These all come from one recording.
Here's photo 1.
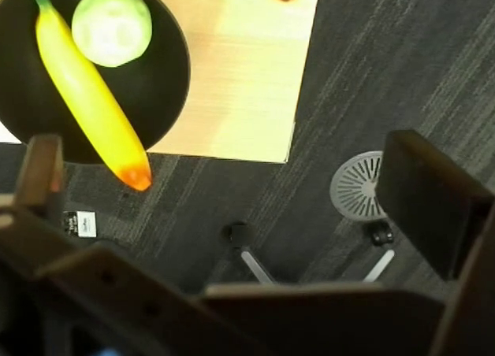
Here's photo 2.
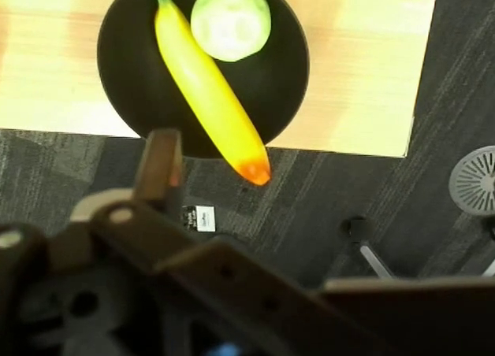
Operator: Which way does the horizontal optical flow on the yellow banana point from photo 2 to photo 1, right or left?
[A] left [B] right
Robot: A
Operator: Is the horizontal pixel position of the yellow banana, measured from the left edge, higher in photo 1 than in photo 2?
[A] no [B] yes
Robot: A
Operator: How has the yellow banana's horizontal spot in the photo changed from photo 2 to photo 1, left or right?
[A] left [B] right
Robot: A
